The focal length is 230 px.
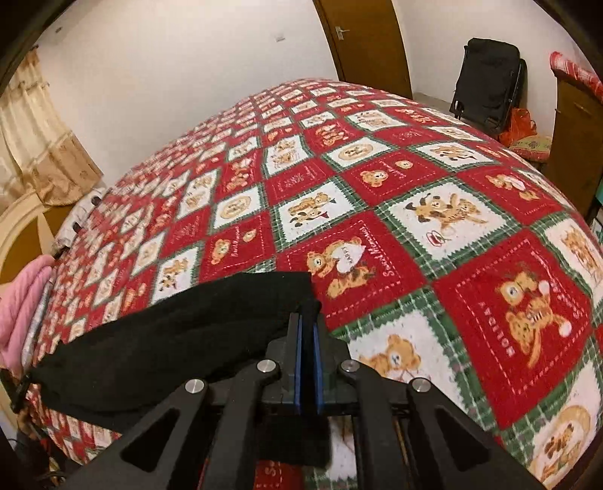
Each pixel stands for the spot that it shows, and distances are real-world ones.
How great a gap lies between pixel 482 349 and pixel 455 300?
0.034m

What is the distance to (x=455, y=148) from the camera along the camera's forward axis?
8.98 inches

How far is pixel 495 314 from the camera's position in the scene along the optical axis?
90 millimetres

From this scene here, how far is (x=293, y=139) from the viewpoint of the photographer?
0.441 m

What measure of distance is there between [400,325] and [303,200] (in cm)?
18.6

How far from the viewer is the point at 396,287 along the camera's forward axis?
13.4cm

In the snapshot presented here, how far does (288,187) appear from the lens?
308 mm

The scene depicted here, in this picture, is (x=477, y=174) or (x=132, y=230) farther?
(x=132, y=230)

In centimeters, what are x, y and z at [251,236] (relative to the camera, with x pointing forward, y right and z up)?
(25.1, -5.8, 2.5)

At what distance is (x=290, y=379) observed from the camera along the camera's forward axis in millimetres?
74

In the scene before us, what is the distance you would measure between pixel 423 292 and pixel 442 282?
14 millimetres

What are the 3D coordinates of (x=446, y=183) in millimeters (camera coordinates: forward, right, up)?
(182, 135, 72)

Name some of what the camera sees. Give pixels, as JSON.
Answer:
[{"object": "pants", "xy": [181, 324]}]

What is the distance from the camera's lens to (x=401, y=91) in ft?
6.489

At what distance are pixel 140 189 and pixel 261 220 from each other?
28.91 inches

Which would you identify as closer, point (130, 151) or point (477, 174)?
point (477, 174)

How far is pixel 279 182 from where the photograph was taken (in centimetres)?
33.0

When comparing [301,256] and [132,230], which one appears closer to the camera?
[301,256]
